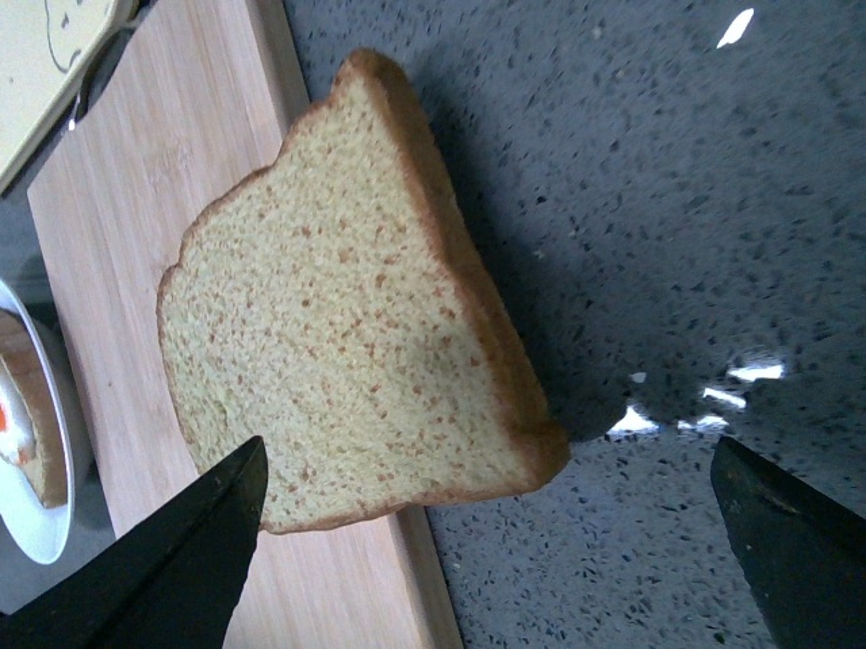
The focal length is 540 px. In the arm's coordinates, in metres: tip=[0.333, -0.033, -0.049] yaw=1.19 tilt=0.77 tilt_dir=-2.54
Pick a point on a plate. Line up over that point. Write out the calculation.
Plate: pixel (37, 527)
Where the gripper would land: (531, 425)
Error right in the picture ≈ -0.364 m
Error up in the picture ≈ -0.149 m
Picture right, in the arm's axes = (cos(yaw), sin(yaw)) = (cos(1.19), sin(1.19)) = (0.372, 0.928)
Picture up, in the arm's axes = (-sin(yaw), cos(yaw)) = (-0.928, 0.372)
Move = error right × picture right + error up × picture up = -0.364 × (0.372, 0.928) + (-0.149) × (-0.928, 0.372) = (0.003, -0.393) m
Target = tip + move = (0.333, -0.033) + (0.003, -0.393) = (0.336, -0.426) m
Distance to move = √(0.003² + (-0.393)²) = 0.393 m
Lined up already (within 0.02 m)? 0.393 ≥ 0.02, so no
